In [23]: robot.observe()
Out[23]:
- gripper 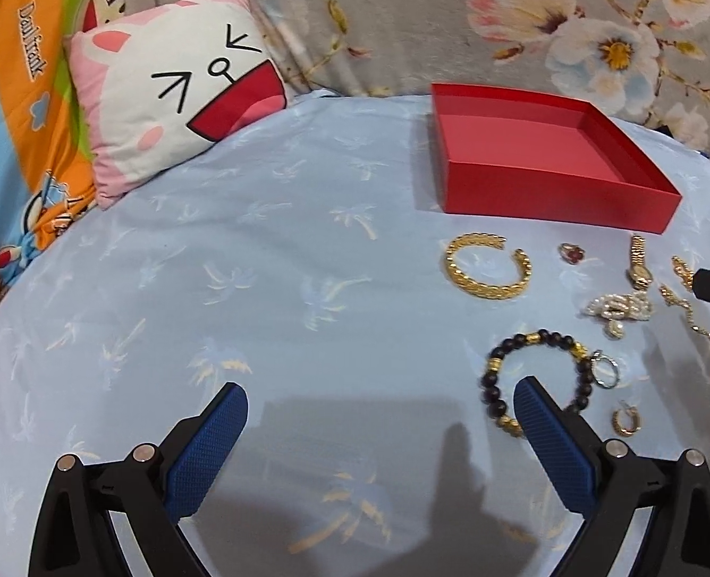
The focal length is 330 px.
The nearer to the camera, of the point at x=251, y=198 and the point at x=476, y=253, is the point at x=476, y=253.
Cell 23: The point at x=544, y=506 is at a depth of 0.100 meters.
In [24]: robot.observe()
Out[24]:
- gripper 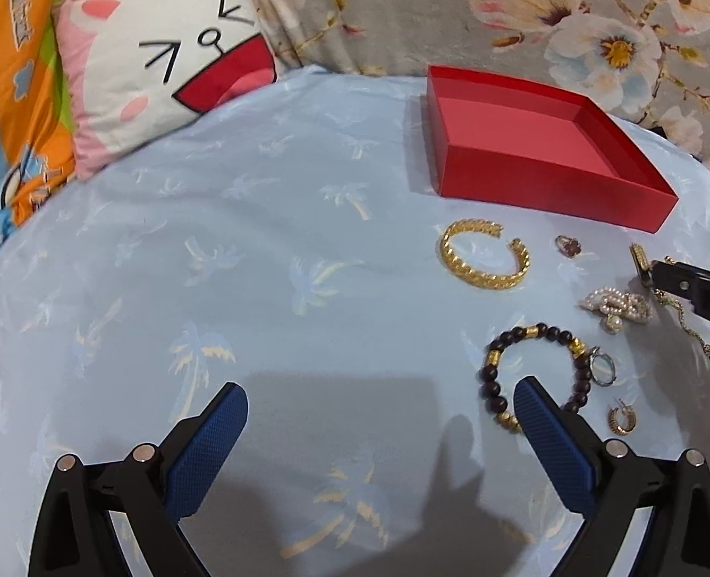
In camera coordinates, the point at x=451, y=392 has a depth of 0.139 meters.
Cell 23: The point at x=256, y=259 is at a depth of 0.232 meters.
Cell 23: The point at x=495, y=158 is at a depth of 0.310 meters.
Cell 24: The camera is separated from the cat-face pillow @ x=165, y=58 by 0.301 meters.
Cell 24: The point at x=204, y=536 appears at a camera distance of 0.096 meters.
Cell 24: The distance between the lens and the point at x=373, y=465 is 0.120 meters.
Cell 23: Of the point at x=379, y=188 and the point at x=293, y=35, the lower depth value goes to the point at x=379, y=188.
